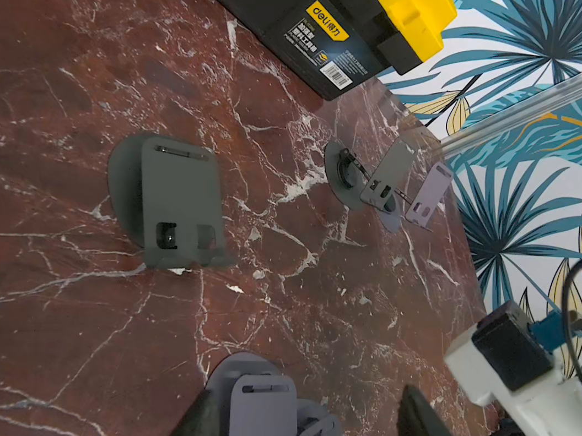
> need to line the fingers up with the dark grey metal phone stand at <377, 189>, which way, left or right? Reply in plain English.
From what I can see, right.
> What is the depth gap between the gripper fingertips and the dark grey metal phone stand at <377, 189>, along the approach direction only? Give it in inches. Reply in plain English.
12.8 inches in the pointing direction.
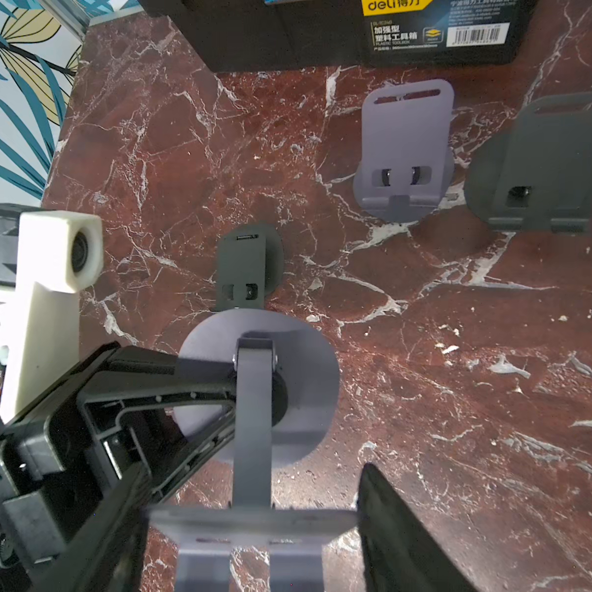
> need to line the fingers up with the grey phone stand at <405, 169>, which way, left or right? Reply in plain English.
From what I can see, right.
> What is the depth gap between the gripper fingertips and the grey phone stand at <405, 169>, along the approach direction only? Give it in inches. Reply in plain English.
8.2 inches in the pointing direction.
